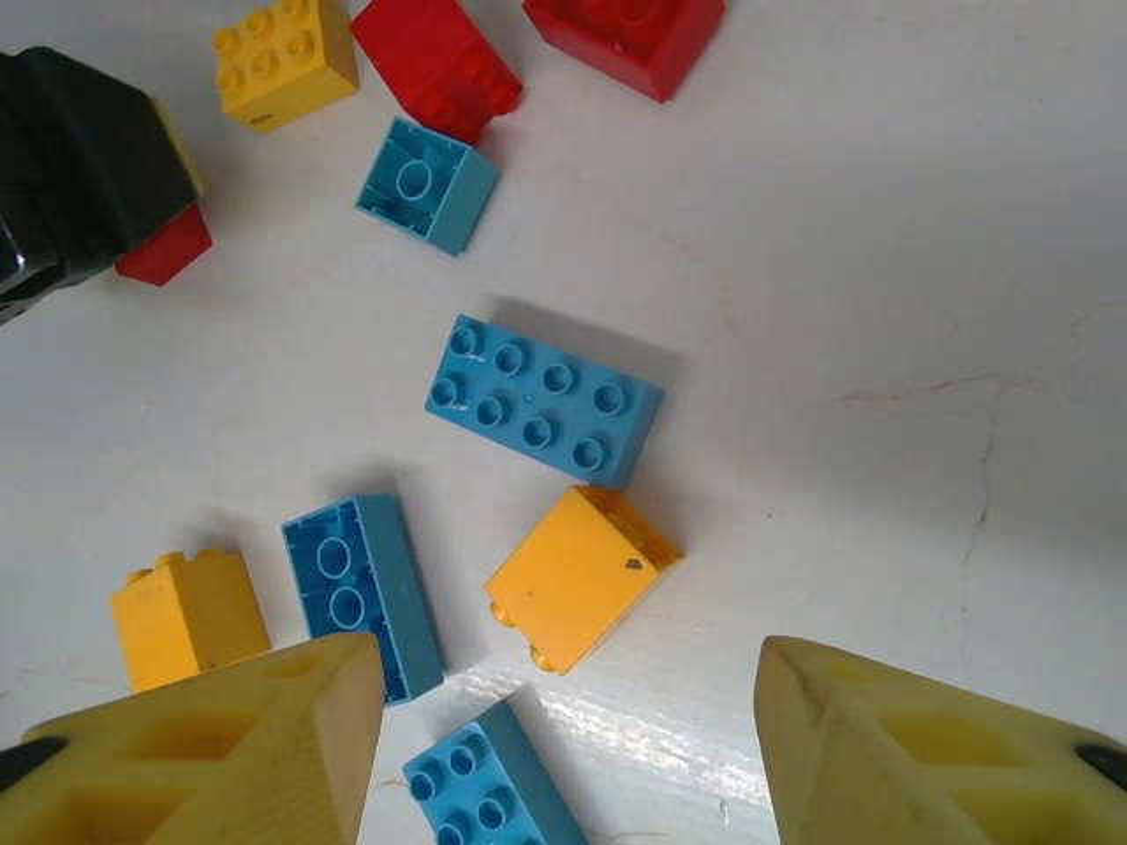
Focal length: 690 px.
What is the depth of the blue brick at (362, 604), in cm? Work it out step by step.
Physical size ~ 3.6 cm
Edges: (307, 620), (419, 588)
Size in the image = sqrt((419 - 307)**2 + (620 - 588)**2) = 116 px
Depth = focal length * physical size / size in the image = 690 * 3.6 / 116 = 21.4 cm
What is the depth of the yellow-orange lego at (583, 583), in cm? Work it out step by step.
Physical size ~ 3.1 cm
Edges: (532, 534), (620, 618)
Size in the image = sqrt((620 - 532)**2 + (618 - 534)**2) = 122 px
Depth = focal length * physical size / size in the image = 690 * 3.1 / 122 = 17.5 cm
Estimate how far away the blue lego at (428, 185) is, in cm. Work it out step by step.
Physical size ~ 3.7 cm
Edges: (377, 159), (480, 211)
Size in the image = sqrt((480 - 377)**2 + (211 - 159)**2) = 115 px
Depth = focal length * physical size / size in the image = 690 * 3.7 / 115 = 22.2 cm
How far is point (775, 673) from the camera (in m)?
0.086
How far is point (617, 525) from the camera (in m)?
0.176
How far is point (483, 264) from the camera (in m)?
0.228
